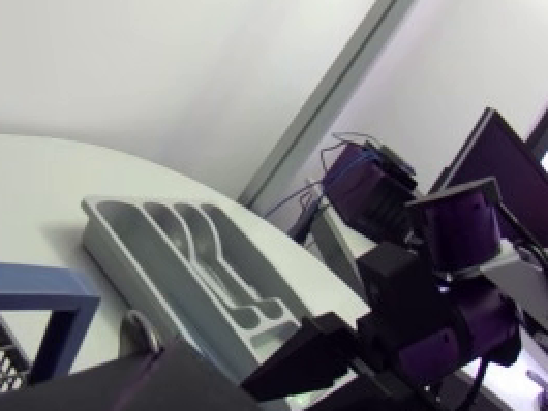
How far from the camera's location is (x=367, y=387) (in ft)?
0.805

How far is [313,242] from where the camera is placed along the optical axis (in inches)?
66.22

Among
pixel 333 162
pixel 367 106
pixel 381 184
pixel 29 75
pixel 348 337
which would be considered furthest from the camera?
pixel 367 106

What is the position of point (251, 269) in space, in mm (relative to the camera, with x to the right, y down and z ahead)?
(-35, 100, 728)

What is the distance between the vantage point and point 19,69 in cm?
61.5

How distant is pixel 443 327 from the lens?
282mm

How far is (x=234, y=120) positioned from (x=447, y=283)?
0.963 meters

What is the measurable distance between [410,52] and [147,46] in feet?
5.049

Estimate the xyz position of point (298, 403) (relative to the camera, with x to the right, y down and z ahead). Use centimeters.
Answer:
(3.8, 24.3, 54.4)

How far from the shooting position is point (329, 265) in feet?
4.594

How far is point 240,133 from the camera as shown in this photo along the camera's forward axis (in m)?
1.284

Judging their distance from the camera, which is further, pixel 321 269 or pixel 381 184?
pixel 381 184

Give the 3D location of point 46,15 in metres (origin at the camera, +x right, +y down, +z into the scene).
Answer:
(-0.321, -0.289, 0.592)

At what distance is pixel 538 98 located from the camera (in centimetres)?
196.7

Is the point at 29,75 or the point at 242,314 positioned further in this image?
the point at 29,75

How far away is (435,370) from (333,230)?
1.096 m

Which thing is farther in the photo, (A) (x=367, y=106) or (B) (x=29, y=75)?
(A) (x=367, y=106)

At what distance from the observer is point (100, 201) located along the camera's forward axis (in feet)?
1.790

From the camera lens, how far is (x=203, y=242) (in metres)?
0.695

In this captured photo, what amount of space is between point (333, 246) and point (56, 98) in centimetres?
90.8

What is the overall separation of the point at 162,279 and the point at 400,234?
1.084 metres

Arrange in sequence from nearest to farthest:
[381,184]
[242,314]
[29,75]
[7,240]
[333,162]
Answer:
[7,240], [242,314], [29,75], [381,184], [333,162]

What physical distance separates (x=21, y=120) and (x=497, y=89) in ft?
6.738
